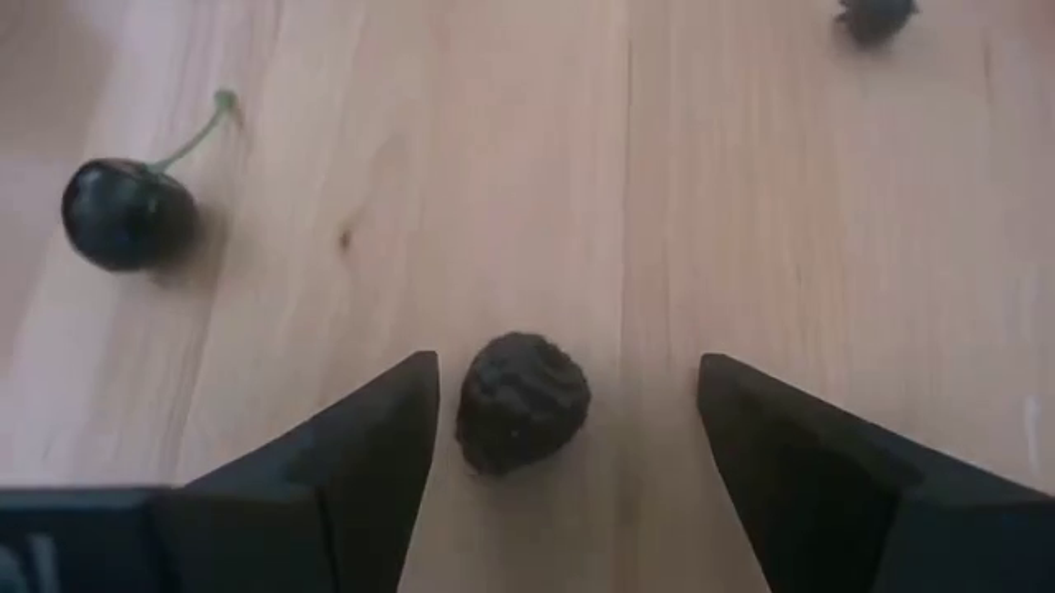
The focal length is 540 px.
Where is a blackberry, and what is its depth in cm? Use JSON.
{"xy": [521, 401], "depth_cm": 9.5}
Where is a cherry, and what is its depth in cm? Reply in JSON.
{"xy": [126, 211], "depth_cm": 10.9}
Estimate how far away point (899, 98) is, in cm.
11.3
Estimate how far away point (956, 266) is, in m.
0.104
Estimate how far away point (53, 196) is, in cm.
12.8
